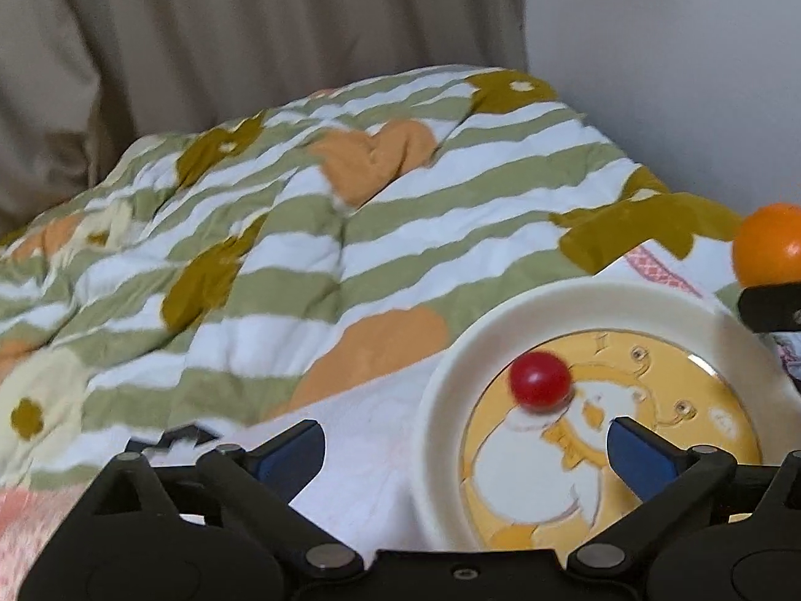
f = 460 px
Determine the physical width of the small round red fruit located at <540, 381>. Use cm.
Maybe 3.3 centimetres.
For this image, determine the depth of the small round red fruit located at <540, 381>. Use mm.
227 millimetres, roughly.
